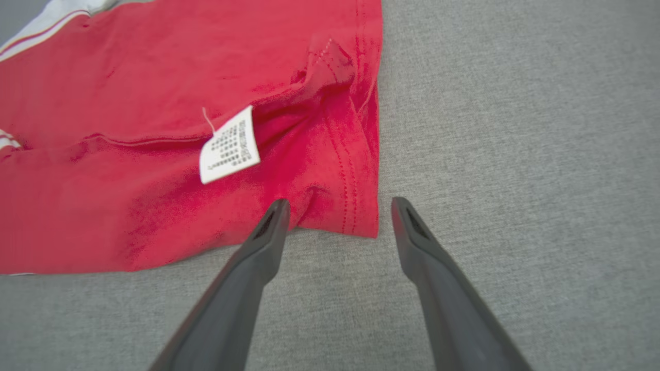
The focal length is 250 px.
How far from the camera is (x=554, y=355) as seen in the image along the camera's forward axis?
11.4cm

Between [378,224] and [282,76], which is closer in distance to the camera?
[378,224]

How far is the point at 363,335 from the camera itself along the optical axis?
122 mm

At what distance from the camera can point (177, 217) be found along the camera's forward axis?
0.143 metres

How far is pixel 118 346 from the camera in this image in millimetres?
134

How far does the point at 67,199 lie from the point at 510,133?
0.272m

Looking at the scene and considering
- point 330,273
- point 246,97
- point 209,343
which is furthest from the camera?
point 246,97

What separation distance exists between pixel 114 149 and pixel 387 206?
17.8 cm

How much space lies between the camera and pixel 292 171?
0.137 metres

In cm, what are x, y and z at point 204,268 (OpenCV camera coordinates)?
(-6.9, 4.7, 14.0)

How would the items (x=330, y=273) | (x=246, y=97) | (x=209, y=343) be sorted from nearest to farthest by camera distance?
(x=209, y=343), (x=330, y=273), (x=246, y=97)

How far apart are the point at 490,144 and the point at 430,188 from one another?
0.044 meters

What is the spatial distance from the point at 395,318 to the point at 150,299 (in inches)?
5.18

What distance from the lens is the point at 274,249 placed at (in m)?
0.085

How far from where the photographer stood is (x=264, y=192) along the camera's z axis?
0.140m

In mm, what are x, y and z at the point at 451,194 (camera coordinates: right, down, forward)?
(65, 5, 136)

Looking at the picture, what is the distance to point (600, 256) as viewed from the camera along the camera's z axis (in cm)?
12.1

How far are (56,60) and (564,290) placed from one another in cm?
39.3

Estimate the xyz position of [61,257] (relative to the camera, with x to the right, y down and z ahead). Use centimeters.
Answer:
(-16.0, 4.3, 14.4)

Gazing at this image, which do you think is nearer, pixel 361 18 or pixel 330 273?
pixel 330 273

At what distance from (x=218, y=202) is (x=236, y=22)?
0.482 ft

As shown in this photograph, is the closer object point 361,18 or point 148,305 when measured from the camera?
point 148,305

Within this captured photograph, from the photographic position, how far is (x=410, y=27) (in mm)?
175
